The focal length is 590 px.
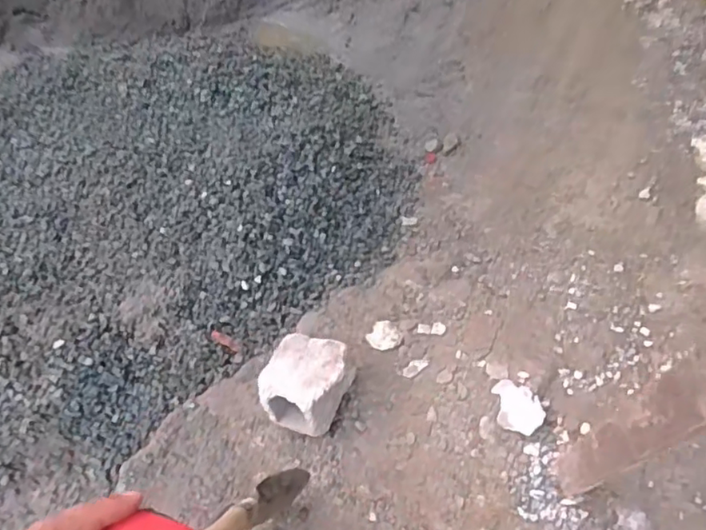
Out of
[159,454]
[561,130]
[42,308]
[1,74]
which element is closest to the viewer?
[159,454]

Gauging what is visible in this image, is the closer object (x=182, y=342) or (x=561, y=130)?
(x=182, y=342)

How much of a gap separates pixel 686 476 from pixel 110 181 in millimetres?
1645

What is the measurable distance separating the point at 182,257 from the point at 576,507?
3.782ft

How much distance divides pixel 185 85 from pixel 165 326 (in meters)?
0.802

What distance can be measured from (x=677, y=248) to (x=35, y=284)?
169.5cm

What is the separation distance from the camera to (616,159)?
1.668 meters

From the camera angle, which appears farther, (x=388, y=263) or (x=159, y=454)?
(x=388, y=263)

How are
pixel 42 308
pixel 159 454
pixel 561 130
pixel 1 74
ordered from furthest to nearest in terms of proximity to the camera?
pixel 1 74 → pixel 561 130 → pixel 42 308 → pixel 159 454

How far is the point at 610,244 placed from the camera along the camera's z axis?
1570mm

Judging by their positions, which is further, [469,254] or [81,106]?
[81,106]

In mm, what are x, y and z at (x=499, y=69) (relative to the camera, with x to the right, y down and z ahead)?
(479, -637, 1941)

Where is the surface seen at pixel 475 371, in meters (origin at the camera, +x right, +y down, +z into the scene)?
(0.285, 0.248, 1.364)

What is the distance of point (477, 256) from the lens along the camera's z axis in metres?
1.652

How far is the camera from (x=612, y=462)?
3.026ft

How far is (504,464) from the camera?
1224 mm

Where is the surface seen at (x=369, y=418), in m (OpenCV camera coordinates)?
(0.039, 0.352, 1.347)

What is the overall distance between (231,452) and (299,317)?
1.283 ft

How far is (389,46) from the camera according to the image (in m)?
2.094

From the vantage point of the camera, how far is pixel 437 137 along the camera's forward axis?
191.8 centimetres

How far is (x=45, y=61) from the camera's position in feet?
6.737

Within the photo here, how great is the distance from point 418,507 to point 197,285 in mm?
803

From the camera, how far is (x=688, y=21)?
171.8cm
